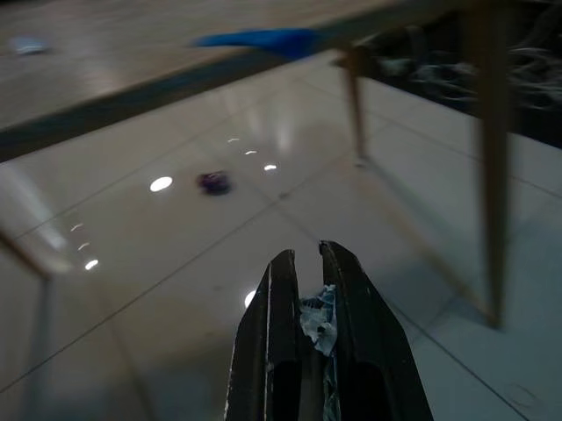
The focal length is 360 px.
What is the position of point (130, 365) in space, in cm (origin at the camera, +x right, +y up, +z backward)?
(-36.9, -39.8, -86.4)

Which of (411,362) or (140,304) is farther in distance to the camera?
(140,304)

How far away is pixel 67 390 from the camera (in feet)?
2.770

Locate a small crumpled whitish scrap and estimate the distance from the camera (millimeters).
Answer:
[319, 317], 82 millimeters

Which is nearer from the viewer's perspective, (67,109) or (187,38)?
(67,109)

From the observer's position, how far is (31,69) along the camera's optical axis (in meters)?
0.301

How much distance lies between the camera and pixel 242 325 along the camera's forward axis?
0.077 meters

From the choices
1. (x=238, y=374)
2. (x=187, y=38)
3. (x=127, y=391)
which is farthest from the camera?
(x=127, y=391)

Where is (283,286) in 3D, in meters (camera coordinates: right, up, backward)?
(0.001, -0.019, -0.083)

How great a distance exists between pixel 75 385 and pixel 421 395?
3.379 ft

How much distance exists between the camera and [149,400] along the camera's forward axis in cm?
80.3

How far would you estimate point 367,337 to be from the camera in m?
0.068

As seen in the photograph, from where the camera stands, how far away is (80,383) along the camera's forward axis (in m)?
0.853

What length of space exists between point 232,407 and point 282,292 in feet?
0.087

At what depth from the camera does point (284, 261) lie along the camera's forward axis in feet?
0.311

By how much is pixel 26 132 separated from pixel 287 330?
22.5 cm

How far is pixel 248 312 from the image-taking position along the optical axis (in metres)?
0.081

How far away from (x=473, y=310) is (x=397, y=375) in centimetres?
89.5
